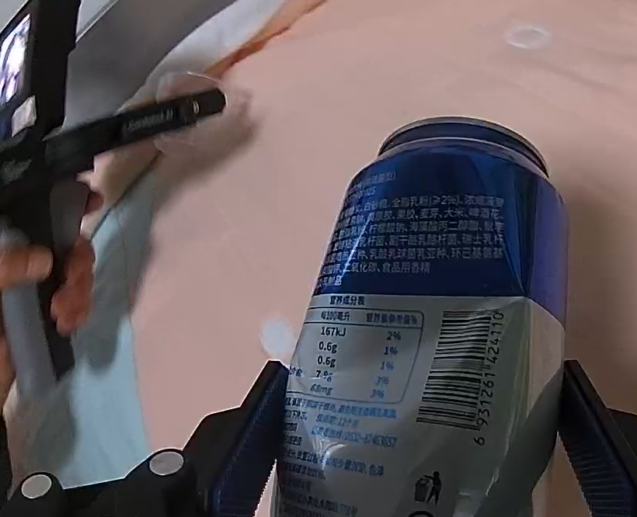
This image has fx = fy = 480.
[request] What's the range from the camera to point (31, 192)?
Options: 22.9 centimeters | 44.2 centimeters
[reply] 22.9 centimeters
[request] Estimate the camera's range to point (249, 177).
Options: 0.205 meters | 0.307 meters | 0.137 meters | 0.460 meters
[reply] 0.307 meters
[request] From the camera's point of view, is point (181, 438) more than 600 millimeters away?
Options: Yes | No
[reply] No
